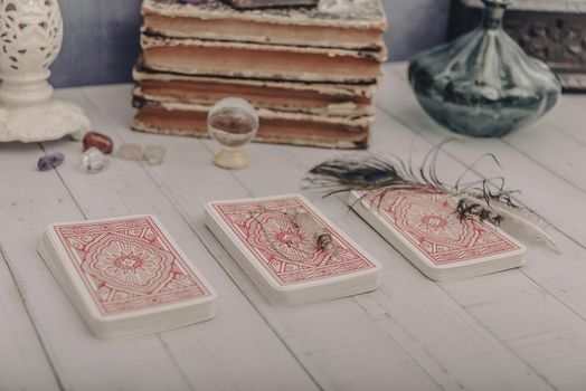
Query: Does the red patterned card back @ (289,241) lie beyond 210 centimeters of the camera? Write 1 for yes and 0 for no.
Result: 0
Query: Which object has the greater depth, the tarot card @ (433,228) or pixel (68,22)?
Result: pixel (68,22)
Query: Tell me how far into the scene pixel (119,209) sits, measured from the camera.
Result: 94.4 centimeters
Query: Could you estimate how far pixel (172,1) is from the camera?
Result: 103.4 centimeters
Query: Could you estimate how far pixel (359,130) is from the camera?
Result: 106.0 centimeters
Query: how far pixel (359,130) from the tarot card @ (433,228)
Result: 15.7 centimeters
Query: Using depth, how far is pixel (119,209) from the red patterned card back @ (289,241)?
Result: 12.5 centimeters
